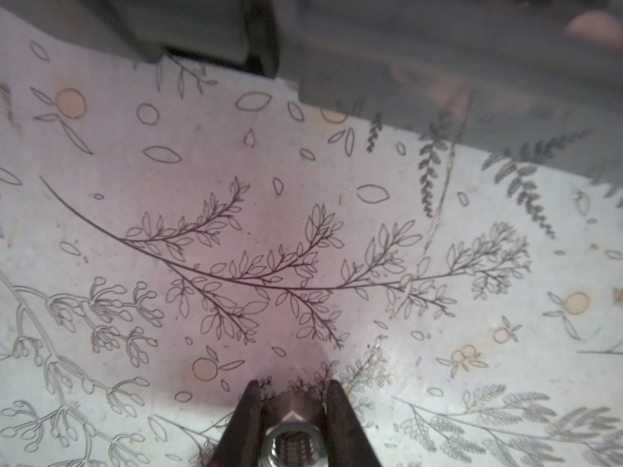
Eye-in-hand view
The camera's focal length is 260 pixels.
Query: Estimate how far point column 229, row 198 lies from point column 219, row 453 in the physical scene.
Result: About 2.5 inches
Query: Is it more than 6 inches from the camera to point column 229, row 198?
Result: No
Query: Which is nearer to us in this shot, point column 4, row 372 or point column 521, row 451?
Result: Point column 4, row 372
